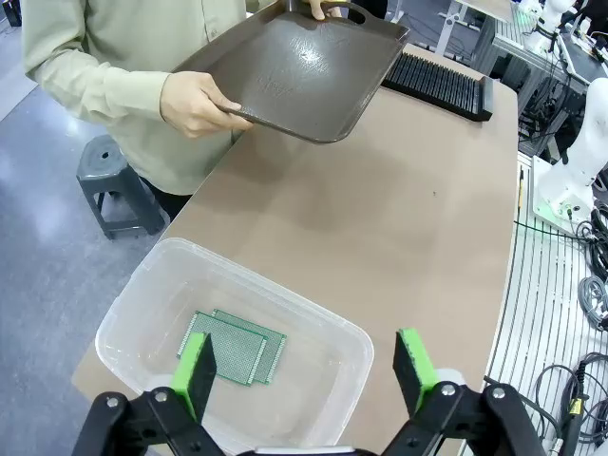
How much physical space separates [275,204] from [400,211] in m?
0.231

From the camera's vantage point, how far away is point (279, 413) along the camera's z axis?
0.436m

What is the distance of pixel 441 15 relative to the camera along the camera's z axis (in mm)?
3028

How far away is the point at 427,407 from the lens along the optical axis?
9.0 centimetres

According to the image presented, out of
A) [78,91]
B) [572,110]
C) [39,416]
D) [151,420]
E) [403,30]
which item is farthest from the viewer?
[572,110]

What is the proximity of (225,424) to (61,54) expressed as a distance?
598mm

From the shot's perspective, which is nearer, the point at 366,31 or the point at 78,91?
the point at 78,91

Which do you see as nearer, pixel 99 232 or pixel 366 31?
pixel 366 31

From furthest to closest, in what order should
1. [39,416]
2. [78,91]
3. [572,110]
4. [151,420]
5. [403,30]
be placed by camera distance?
1. [572,110]
2. [39,416]
3. [403,30]
4. [78,91]
5. [151,420]

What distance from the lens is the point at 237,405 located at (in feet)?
1.438

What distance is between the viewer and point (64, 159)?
1.751 m

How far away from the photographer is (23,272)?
1369mm

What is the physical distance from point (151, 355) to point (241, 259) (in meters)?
0.213

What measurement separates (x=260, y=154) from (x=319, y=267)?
0.266m

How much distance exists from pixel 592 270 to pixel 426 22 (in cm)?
316.5

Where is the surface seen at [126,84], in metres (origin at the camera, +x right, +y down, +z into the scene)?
(-0.237, -0.196, 0.384)

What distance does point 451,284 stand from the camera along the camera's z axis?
55.0 cm

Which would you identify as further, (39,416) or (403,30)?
(39,416)

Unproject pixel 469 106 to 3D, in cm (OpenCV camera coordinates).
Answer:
(42.2, -32.0, 77.0)

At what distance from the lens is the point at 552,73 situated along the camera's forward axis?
1366 millimetres

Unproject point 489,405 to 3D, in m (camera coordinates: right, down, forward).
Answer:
(0.057, 0.054, 0.086)

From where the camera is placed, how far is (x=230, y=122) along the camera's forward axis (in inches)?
16.11

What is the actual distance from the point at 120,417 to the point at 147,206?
5.024 ft
